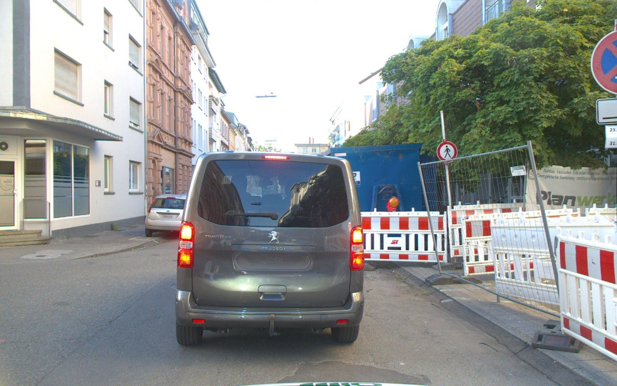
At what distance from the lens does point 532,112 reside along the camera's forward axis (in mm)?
9447

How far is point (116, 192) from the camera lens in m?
21.7

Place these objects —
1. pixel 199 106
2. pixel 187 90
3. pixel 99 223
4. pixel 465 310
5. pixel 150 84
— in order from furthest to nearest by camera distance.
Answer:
pixel 199 106 → pixel 187 90 → pixel 150 84 → pixel 99 223 → pixel 465 310

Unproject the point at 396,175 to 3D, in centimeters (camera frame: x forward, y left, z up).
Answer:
(1244, -200, 33)

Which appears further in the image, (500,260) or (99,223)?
(99,223)

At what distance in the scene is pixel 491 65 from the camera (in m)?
10.2

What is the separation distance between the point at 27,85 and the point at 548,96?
12.9 meters

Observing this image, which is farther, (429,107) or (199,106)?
(199,106)

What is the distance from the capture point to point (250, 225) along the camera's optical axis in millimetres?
4755

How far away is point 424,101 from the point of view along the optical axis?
11513 millimetres

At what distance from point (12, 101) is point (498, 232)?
13.0m

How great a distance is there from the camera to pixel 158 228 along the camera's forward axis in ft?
58.2

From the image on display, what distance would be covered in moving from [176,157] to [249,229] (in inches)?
1190

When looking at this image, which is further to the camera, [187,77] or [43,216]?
[187,77]

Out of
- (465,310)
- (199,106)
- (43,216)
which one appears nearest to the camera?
(465,310)

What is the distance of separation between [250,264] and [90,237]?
584 inches

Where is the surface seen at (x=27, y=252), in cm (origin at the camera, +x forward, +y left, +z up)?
(1356, 748, -156)

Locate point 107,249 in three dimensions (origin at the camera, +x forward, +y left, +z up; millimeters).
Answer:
(14321, 5681, -1560)

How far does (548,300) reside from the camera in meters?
6.23

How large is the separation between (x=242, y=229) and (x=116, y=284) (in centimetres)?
492

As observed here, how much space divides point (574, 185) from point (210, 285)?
8.63 metres

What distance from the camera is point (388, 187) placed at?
1212cm

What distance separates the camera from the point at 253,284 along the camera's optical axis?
473 cm
